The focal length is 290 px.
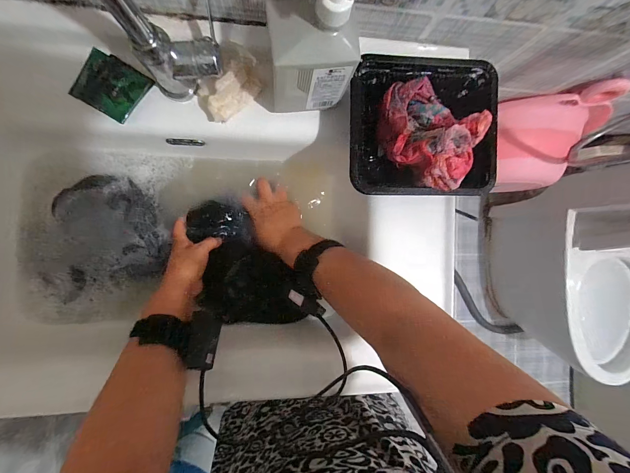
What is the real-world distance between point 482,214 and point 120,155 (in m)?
1.360

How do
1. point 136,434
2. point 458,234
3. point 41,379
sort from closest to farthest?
point 136,434, point 41,379, point 458,234

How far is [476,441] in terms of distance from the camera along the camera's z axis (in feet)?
0.597

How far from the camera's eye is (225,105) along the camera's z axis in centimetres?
37.6

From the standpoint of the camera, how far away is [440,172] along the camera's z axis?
13.65 inches

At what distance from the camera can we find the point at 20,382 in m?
0.397

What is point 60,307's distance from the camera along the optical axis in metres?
0.436

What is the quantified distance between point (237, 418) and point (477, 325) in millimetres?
1078

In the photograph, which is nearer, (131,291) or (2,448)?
(131,291)

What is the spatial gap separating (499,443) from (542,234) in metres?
1.106

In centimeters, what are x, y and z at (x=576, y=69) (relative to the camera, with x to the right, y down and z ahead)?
(41.4, -26.4, 45.3)

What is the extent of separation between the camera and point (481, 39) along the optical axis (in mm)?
385

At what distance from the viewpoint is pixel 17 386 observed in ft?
1.293

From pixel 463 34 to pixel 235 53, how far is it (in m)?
0.299

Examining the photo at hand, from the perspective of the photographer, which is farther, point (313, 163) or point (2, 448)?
point (2, 448)

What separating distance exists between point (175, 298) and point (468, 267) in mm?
1223

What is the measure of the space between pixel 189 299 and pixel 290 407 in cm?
38.8

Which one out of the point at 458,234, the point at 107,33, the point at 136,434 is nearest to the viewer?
the point at 136,434

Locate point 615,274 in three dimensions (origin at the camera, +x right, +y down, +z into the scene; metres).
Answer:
(1.095, 0.137, 1.043)

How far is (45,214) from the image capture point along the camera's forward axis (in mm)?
432

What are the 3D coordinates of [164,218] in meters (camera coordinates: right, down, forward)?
(-0.242, -0.028, 0.459)

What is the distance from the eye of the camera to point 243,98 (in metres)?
0.388

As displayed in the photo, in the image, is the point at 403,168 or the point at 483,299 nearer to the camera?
the point at 403,168
